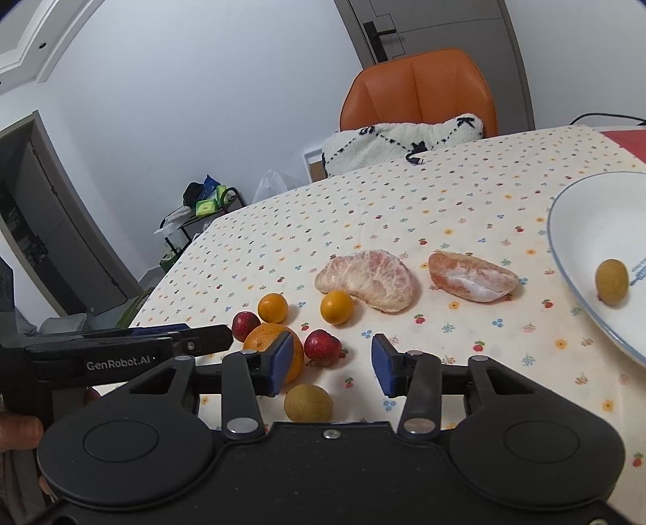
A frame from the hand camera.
distance the small tan-green round fruit at (x=308, y=402) to pixel (x=116, y=61)	2.41 meters
distance the white ceramic bowl at (x=573, y=226) to pixel (x=124, y=210)	2.74 meters
distance pixel (x=295, y=61) to pixel (x=228, y=388)	1.70 meters
distance pixel (x=143, y=78) to pixel (x=248, y=179)	1.07 meters
proximity winner the small tan-green round fruit at (x=308, y=402) vs pixel (x=443, y=168)	The small tan-green round fruit at (x=308, y=402)
the white ceramic bowl at (x=573, y=226) distance from lens	0.16 meters
pixel (x=124, y=210) vs pixel (x=228, y=388) depth delta	1.99 meters
